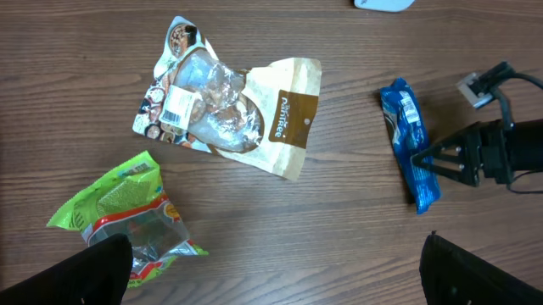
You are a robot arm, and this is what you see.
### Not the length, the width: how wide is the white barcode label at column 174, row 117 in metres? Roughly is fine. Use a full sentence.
The real width of the white barcode label at column 174, row 117 is roughly 0.04 metres.

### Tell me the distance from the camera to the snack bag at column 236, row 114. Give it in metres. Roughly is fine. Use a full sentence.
Looking through the camera, the snack bag at column 236, row 114 is about 0.36 metres away.

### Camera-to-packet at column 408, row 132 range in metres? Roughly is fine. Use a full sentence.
From the lens, the packet at column 408, row 132 is about 0.39 metres away.

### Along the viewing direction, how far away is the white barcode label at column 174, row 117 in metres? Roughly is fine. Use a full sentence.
From where the picture was taken, the white barcode label at column 174, row 117 is about 0.34 metres away.

